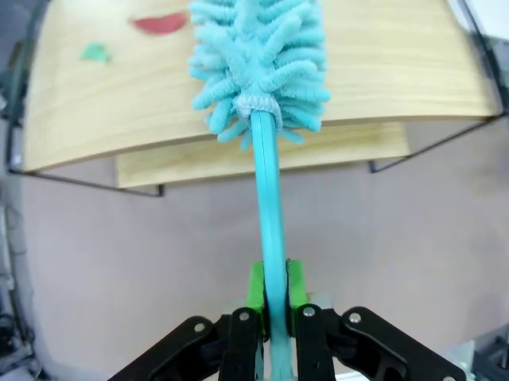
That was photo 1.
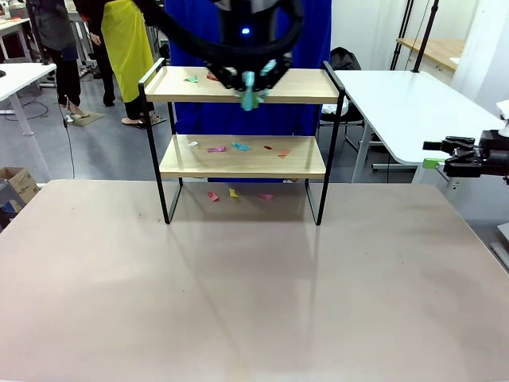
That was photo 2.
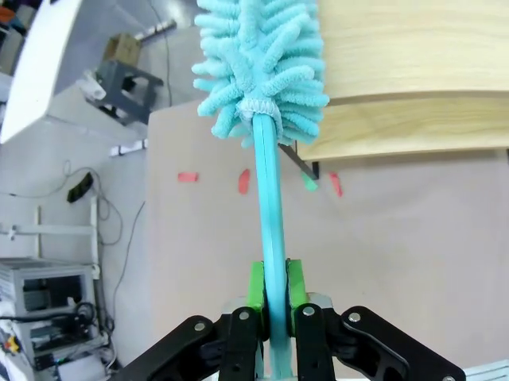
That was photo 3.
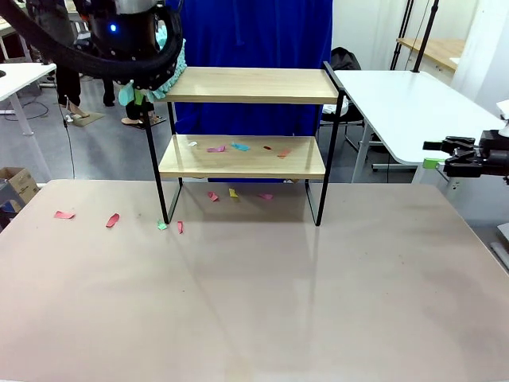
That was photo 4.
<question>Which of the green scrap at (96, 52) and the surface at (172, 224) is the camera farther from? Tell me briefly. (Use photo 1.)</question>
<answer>The surface at (172, 224) is more distant.</answer>
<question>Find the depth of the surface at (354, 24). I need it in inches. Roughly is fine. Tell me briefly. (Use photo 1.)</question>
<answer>7 inches from the camera.</answer>
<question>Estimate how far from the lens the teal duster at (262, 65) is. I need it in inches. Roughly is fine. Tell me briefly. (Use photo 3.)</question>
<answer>I'd say 5 inches.</answer>
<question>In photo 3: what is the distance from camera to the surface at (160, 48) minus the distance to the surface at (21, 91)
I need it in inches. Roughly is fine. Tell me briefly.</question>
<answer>32 inches farther.</answer>
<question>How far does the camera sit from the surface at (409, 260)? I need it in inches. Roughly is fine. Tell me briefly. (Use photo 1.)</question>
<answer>I'd say 19 inches.</answer>
